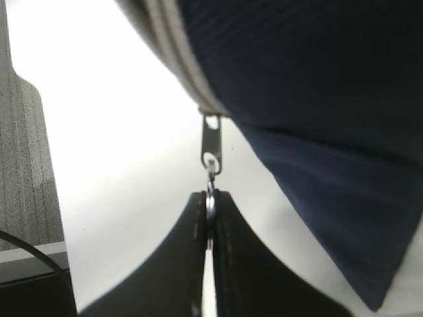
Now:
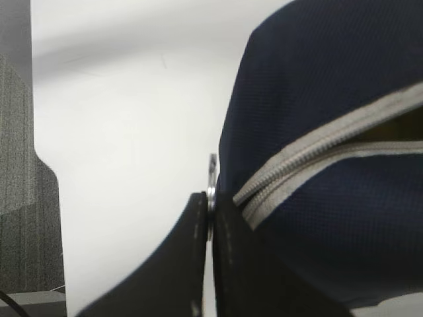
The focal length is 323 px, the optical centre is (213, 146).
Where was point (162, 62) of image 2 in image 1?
out of view
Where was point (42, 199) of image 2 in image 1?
hidden
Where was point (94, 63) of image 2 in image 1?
out of view
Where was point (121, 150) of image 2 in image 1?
[108, 48]
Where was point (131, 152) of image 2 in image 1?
[120, 47]
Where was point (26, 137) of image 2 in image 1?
hidden
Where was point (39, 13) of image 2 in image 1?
out of view
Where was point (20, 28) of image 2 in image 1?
out of view
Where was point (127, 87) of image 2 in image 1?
out of view
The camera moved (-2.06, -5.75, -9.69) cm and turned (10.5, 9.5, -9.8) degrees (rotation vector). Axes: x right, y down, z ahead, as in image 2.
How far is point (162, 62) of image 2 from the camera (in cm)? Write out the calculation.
Match in image 1: out of view, so can't triangulate
Depth ≈ 46.1 cm
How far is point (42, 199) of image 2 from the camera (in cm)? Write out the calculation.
Match in image 1: hidden, so can't triangulate
Depth ≈ 123.1 cm
